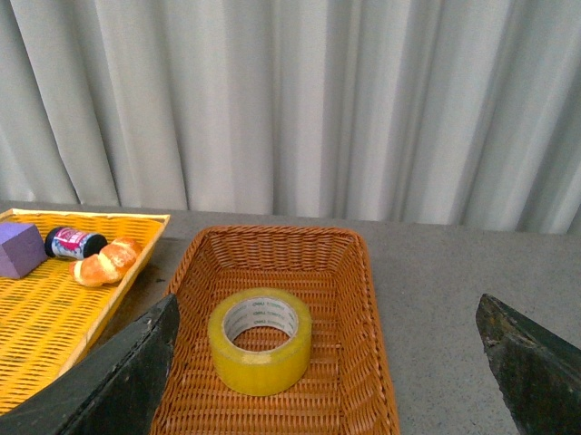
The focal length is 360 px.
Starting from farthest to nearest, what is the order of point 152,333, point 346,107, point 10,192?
point 10,192, point 346,107, point 152,333

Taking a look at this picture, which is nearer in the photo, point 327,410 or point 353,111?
point 327,410

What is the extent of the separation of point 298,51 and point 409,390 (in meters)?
0.505

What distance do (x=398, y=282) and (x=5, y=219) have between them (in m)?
0.631

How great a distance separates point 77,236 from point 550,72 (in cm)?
76.0

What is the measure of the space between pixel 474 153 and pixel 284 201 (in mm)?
356

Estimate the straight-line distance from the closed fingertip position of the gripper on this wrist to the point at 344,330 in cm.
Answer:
34.5

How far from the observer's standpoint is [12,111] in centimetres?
62.5

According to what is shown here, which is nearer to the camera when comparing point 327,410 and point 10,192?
point 327,410

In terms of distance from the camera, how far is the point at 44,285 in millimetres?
513

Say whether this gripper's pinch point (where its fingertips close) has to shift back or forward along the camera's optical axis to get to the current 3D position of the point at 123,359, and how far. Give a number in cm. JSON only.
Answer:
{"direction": "back", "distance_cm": 2.8}

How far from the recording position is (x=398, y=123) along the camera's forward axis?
615mm

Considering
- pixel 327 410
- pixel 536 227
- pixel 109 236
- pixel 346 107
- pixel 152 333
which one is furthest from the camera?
pixel 536 227

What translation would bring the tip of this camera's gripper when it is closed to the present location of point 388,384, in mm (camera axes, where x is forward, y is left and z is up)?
(213, -77, -120)

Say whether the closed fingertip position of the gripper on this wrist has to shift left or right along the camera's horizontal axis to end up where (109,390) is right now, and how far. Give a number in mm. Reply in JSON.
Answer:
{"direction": "left", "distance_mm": 43}

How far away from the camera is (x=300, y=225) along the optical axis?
2.265 feet

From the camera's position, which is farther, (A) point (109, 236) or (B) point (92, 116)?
(B) point (92, 116)

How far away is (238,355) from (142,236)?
314 mm

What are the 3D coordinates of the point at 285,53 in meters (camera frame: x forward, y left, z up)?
(0.585, 0.009, 0.275)

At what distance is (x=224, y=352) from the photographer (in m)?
0.346

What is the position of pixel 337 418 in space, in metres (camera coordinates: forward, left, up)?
(0.341, -0.044, -0.187)

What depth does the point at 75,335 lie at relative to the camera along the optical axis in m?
0.432

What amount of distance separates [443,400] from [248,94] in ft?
1.667

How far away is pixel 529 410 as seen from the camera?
8.0cm

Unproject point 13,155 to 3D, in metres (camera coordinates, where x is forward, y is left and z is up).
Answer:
(0.680, 0.528, 0.127)

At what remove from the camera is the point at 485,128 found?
0.611m

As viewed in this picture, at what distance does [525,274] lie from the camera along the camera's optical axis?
558 millimetres
